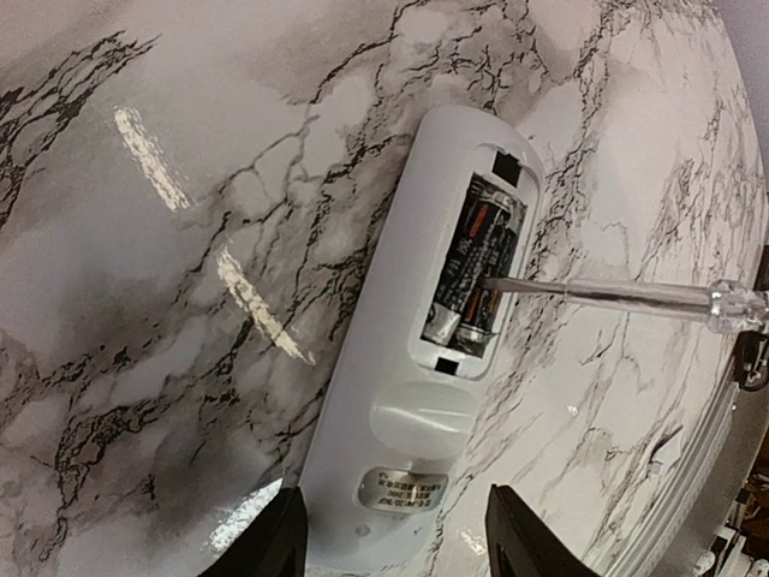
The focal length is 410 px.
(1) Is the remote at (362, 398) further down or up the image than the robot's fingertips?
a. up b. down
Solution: a
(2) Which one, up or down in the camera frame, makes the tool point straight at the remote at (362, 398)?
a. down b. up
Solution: b
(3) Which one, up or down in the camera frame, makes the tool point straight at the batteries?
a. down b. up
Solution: b
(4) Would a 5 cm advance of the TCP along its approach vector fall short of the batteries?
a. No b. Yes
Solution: a
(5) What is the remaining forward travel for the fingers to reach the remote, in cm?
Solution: 1.3 cm
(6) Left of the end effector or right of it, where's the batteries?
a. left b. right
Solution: b
